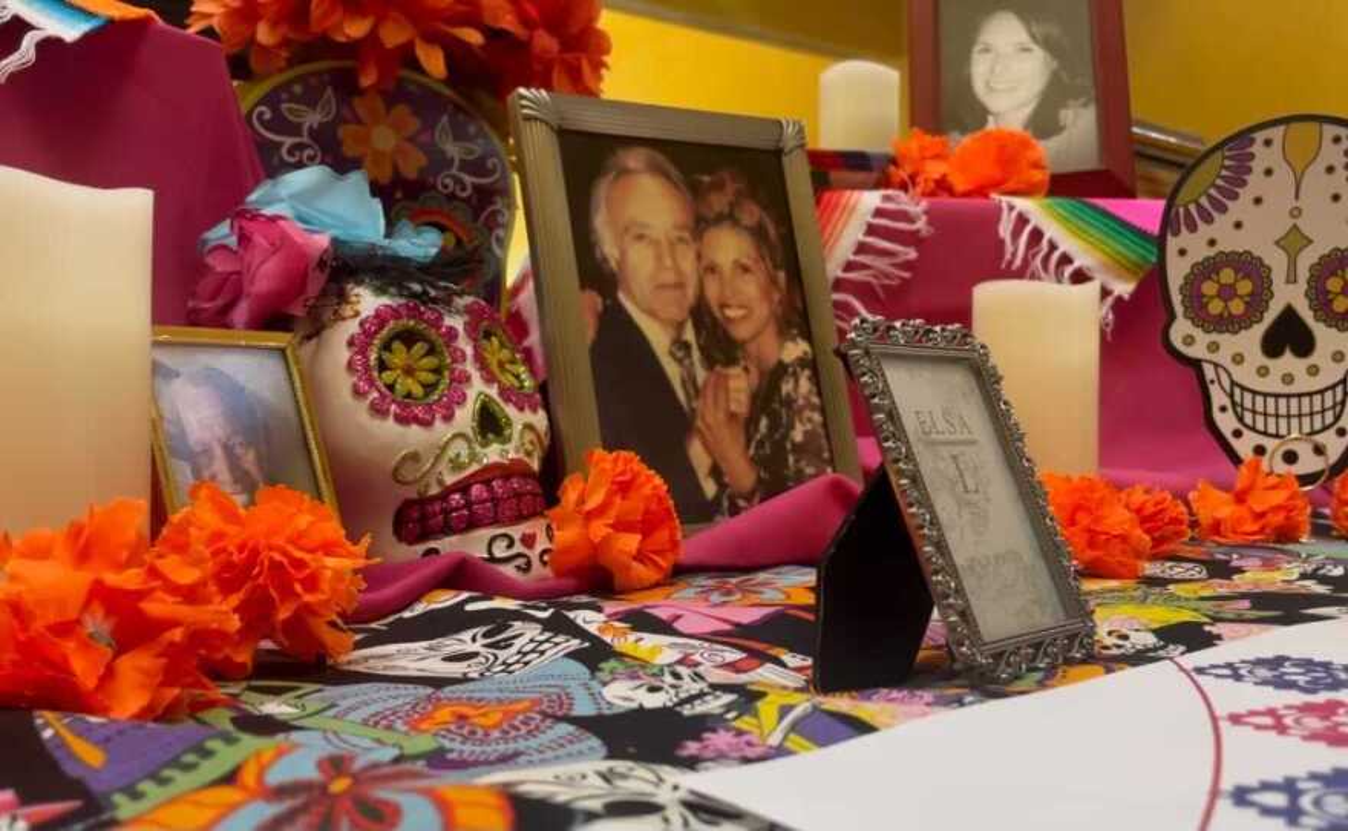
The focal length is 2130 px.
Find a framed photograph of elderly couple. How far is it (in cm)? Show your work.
Location: (682, 296)
Endpoints: (596, 100), (768, 499)
Size in the image = √((768 − 596)² + (499 − 100)²) = 434 px
Actual size ≈ 25.5 cm
Depth = focal length × actual size / size in the image = 2130 × 25.5 / 434 = 125.1 cm
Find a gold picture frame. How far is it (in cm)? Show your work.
Location: (564, 261)
Endpoints: (512, 98), (858, 463)
Size in the image = √((858 − 512)² + (463 − 98)²) = 503 px
Actual size ≈ 28.9 cm
Depth = focal length × actual size / size in the image = 2130 × 28.9 / 503 = 122.4 cm
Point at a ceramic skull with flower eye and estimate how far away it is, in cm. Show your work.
Location: (429, 422)
Endpoints: (346, 275), (515, 575)
Size in the image = √((515 − 346)² + (575 − 275)²) = 344 px
Actual size ≈ 17.5 cm
Depth = focal length × actual size / size in the image = 2130 × 17.5 / 344 = 108.4 cm
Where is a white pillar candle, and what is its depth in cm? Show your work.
Location: (1046, 365)
Endpoints: (1022, 279), (1079, 472)
Size in the image = √((1079 − 1022)² + (472 − 279)²) = 201 px
Actual size ≈ 11.5 cm
Depth = focal length × actual size / size in the image = 2130 × 11.5 / 201 = 121.9 cm
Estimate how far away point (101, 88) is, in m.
1.079
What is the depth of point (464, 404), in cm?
109.6
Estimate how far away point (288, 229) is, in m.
1.049
